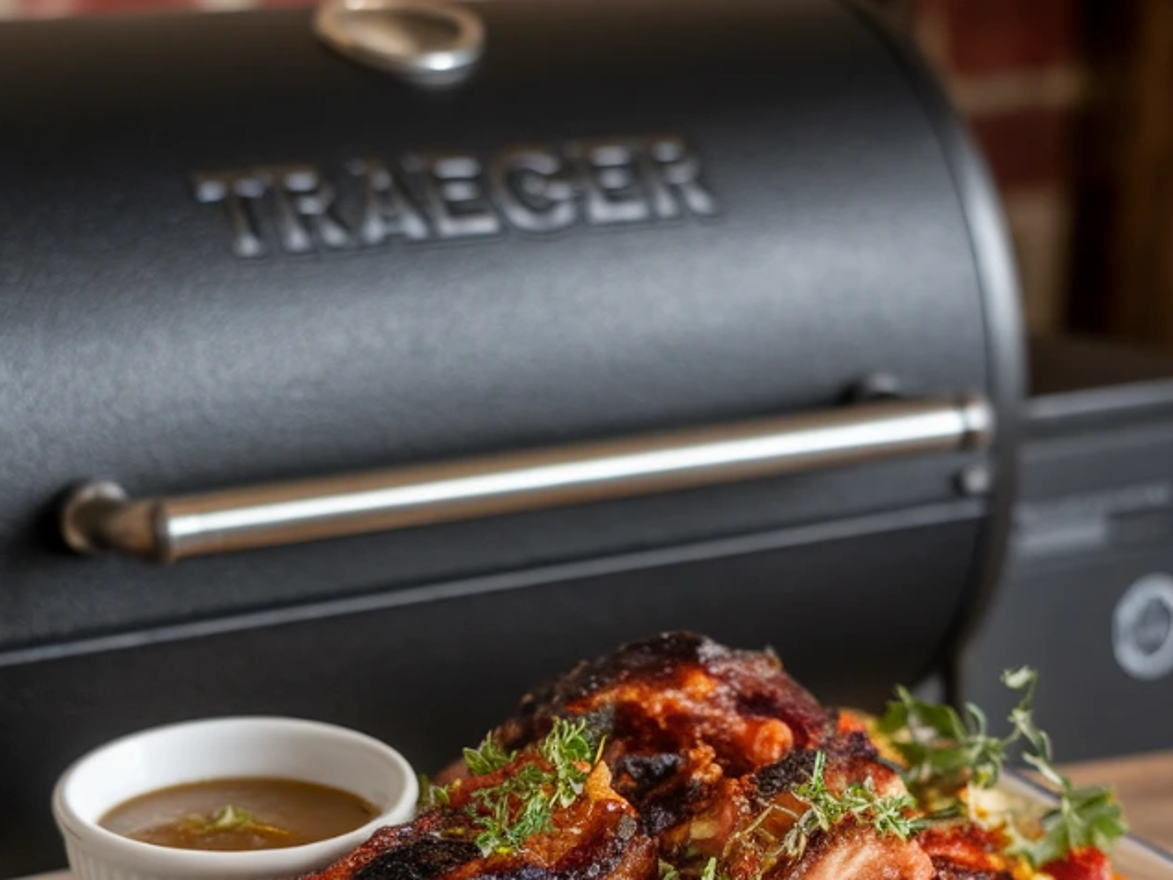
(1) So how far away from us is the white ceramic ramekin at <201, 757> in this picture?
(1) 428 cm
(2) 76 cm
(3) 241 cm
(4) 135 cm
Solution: (2) 76 cm
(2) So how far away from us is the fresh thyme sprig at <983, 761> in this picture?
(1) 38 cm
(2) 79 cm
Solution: (2) 79 cm
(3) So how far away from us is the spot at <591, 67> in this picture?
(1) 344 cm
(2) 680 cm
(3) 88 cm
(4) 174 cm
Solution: (3) 88 cm
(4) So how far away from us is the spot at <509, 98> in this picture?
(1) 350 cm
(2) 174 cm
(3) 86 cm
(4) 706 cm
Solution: (3) 86 cm
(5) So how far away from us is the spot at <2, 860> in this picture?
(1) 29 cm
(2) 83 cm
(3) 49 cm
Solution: (2) 83 cm
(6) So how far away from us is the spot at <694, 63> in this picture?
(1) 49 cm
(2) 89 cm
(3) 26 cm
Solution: (2) 89 cm
